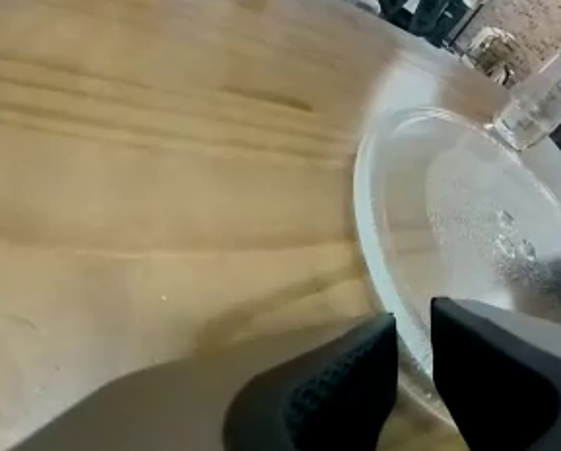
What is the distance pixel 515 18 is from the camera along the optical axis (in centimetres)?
238.3

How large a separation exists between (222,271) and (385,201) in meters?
0.09

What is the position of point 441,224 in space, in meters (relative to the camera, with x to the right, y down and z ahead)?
(0.091, 0.002, 0.153)

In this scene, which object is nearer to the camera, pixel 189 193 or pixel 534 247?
pixel 189 193

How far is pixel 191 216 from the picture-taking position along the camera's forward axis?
0.12 m

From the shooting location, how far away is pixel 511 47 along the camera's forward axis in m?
2.53

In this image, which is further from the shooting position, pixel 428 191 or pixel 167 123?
pixel 428 191

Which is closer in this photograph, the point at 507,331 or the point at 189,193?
the point at 507,331

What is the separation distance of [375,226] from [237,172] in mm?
69

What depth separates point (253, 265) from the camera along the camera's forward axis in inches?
4.70

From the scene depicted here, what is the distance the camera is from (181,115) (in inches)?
5.74

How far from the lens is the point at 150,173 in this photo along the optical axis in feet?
0.41

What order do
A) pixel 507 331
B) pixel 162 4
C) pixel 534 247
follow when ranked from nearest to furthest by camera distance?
1. pixel 507 331
2. pixel 534 247
3. pixel 162 4

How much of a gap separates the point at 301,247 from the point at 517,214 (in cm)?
17.8

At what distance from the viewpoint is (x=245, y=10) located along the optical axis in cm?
22.6

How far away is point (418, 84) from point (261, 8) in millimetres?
183

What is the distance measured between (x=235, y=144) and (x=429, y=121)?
15.6cm

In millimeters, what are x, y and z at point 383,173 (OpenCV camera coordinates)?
(57, -29, 160)

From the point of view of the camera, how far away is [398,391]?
10.7cm

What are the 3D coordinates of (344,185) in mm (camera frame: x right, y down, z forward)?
(33, -21, 155)

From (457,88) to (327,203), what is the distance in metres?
0.32

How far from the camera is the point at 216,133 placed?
0.15 meters

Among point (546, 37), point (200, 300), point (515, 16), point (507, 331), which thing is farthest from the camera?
point (515, 16)
